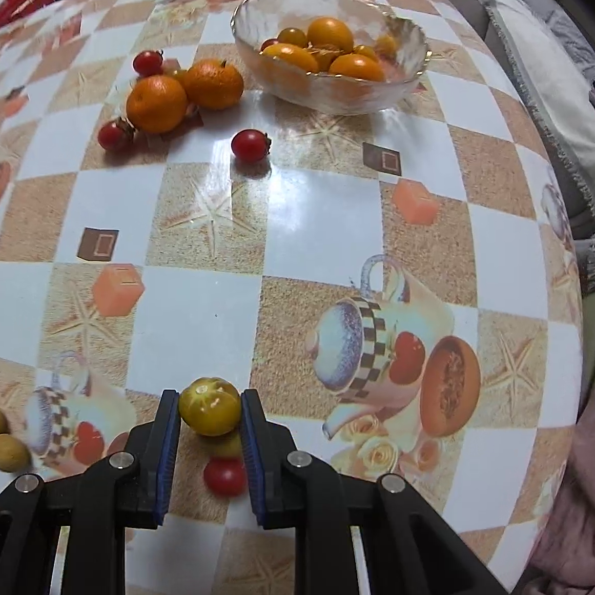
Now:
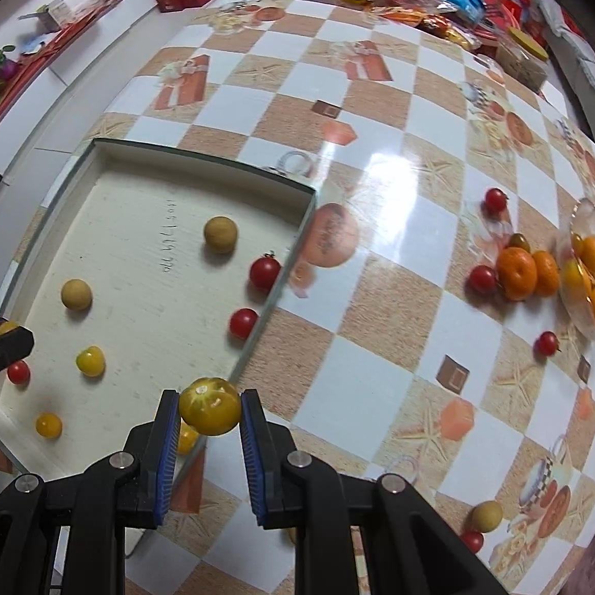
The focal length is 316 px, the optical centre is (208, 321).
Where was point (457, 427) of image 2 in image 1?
[119, 299]
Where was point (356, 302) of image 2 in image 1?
[5, 228]
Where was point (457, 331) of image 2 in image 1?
[96, 199]
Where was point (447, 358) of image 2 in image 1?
[86, 231]
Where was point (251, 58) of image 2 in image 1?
out of view
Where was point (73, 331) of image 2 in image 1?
out of view
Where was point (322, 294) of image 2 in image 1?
out of view
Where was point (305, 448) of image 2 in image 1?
out of view
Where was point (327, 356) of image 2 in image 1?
out of view
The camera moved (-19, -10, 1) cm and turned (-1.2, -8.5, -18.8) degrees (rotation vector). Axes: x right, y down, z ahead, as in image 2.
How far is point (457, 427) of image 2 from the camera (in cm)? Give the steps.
In image 1: (119, 299)
Lens distortion: too large to triangulate
Depth ~ 16.0 cm
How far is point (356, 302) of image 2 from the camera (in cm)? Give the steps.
In image 1: (5, 228)
Lens distortion: too large to triangulate
Depth ~ 19.7 cm
